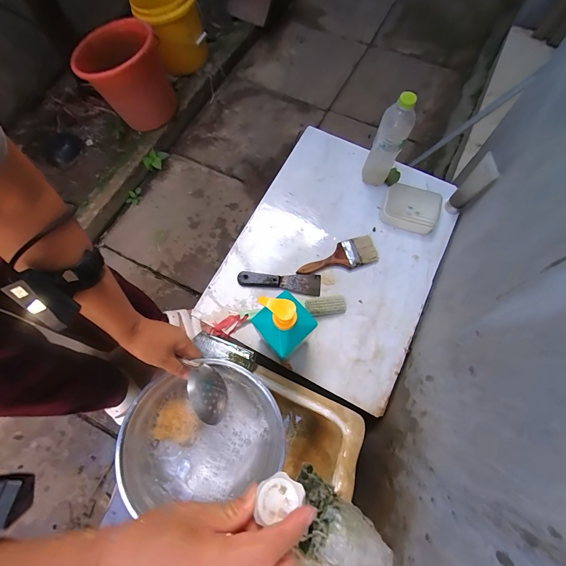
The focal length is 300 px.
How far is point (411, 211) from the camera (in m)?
0.708
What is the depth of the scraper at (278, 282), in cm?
67.5
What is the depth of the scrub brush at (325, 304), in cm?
65.6
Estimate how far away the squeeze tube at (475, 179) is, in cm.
68.5
